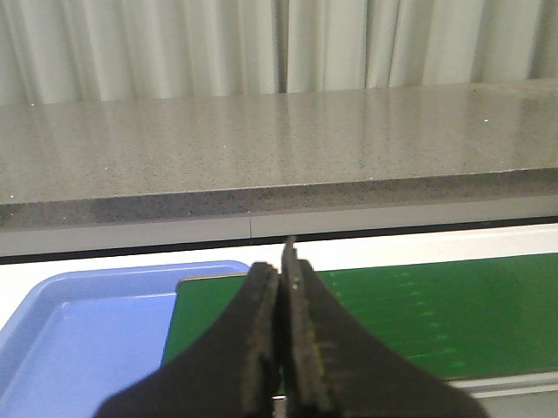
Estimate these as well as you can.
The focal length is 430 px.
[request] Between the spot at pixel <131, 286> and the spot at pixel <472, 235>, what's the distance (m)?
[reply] 0.478 m
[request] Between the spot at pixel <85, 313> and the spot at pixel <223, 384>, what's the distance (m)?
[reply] 0.515 m
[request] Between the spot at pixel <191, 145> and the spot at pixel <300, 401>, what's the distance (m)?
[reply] 0.738 m
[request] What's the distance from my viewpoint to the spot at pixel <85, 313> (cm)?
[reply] 51.3 cm
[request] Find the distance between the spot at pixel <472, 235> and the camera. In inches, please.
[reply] 24.7 in
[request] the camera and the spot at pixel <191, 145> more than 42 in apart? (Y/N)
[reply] N
